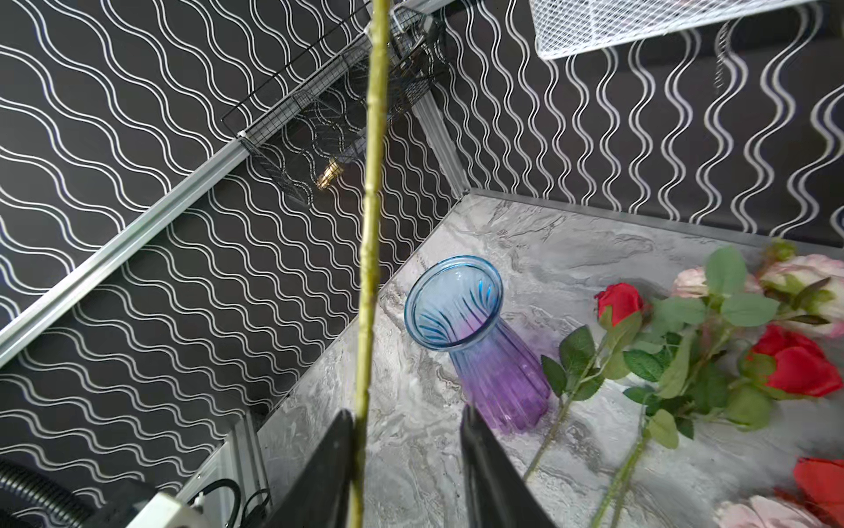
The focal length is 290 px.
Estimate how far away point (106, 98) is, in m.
0.41
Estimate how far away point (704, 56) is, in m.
0.33
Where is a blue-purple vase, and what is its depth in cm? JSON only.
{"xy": [498, 371], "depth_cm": 30.4}
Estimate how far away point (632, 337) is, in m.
0.36
